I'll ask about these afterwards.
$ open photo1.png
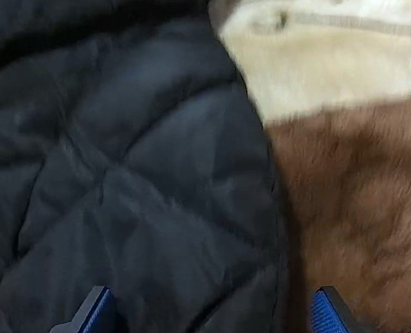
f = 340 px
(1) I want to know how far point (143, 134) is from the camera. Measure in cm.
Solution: 16.4 centimeters
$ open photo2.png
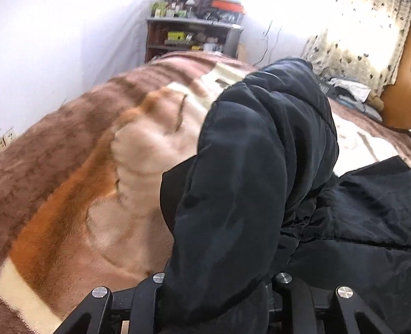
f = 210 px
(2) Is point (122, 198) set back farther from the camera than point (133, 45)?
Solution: no
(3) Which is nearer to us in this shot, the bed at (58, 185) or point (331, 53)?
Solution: the bed at (58, 185)
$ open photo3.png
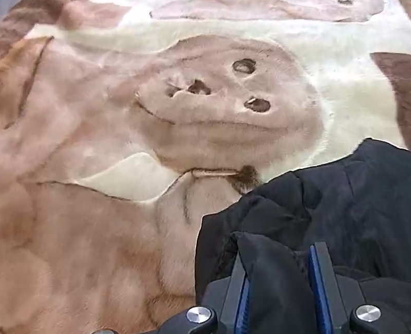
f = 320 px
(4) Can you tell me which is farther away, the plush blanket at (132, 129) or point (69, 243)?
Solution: the plush blanket at (132, 129)
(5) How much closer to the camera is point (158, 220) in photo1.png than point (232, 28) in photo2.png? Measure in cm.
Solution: 118.4 centimeters
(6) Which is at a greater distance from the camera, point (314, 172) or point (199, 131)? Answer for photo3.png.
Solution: point (199, 131)
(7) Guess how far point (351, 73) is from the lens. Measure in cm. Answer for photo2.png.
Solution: 141.8 centimeters
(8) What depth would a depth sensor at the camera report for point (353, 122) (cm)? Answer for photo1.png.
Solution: 17.5 centimeters
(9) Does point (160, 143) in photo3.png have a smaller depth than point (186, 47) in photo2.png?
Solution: yes
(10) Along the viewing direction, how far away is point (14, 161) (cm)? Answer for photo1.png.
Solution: 18.4 centimeters
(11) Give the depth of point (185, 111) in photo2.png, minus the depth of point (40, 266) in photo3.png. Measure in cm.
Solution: 20.1 centimeters
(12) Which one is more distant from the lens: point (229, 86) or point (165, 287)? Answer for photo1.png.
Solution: point (229, 86)
